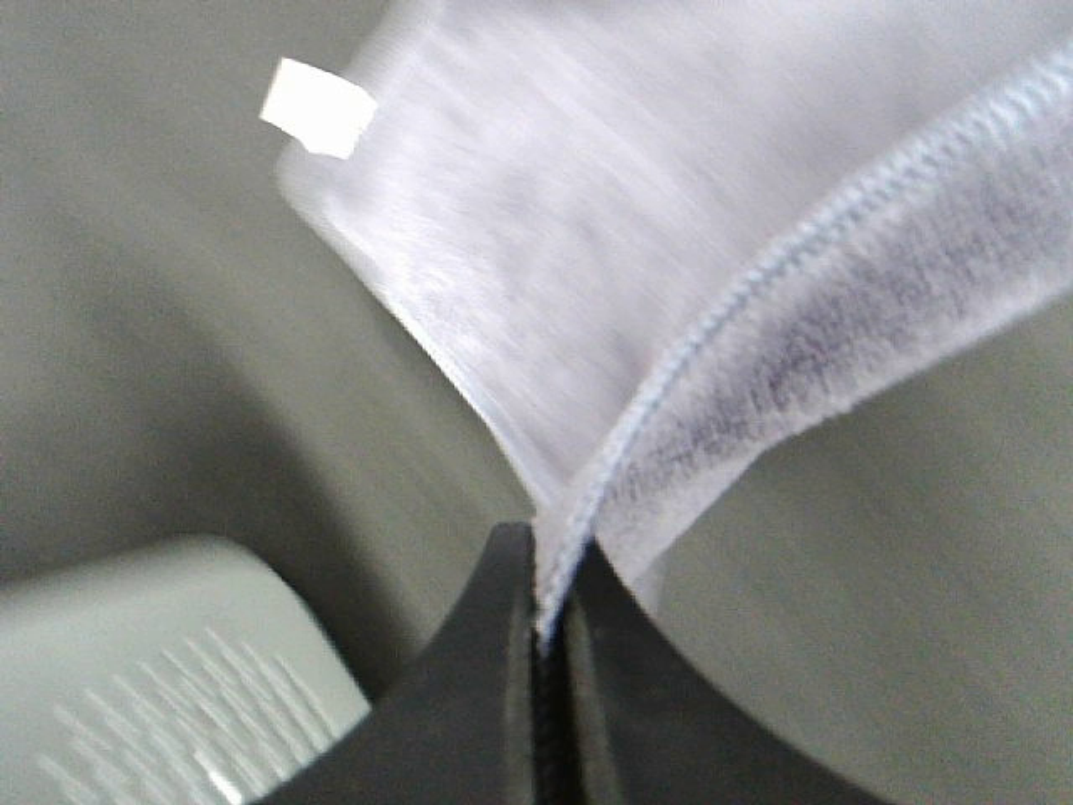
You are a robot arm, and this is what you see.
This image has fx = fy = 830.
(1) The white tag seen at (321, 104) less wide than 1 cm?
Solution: no
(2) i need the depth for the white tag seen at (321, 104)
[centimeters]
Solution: 32 cm
